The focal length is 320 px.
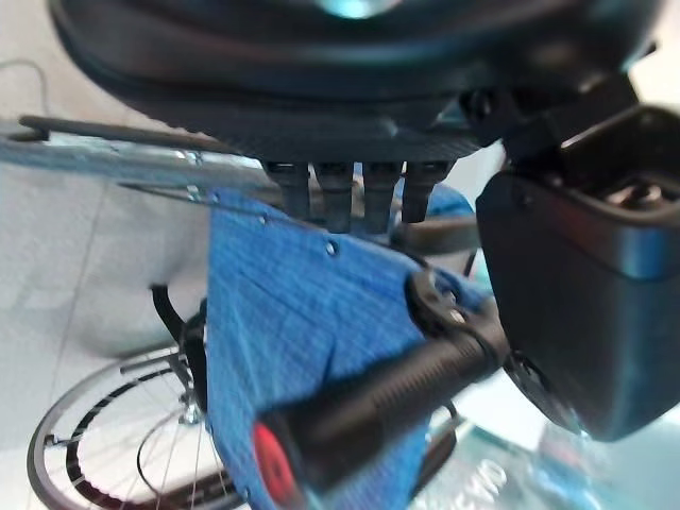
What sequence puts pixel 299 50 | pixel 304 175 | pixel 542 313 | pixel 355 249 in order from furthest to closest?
pixel 355 249, pixel 304 175, pixel 542 313, pixel 299 50

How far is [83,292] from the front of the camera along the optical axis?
2.100 feet

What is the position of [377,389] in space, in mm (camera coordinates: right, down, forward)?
(8, 45, 119)

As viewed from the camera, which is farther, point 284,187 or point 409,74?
point 284,187

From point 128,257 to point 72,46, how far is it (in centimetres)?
77.3

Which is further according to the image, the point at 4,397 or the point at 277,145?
the point at 4,397

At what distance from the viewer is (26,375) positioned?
1.997 ft

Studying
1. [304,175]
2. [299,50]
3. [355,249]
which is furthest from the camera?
[355,249]

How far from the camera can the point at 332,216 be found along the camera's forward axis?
0.467 feet

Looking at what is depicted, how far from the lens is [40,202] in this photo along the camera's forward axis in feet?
1.821

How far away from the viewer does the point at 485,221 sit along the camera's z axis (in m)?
0.071

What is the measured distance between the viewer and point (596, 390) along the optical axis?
0.202 ft

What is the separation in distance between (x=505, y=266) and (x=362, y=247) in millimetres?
192

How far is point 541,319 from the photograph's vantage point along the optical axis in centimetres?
6.7

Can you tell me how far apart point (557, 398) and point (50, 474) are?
767mm

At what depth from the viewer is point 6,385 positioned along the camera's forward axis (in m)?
0.590

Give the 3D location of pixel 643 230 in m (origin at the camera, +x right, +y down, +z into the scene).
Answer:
(0.038, -0.005, 0.044)

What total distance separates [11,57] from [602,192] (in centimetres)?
76.3

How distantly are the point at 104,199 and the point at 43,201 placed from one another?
0.293 ft

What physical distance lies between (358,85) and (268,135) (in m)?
0.024

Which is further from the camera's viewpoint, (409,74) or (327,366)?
(327,366)

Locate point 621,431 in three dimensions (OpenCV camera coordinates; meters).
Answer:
(0.051, 0.032, 0.062)

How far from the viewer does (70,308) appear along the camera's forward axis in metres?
0.633
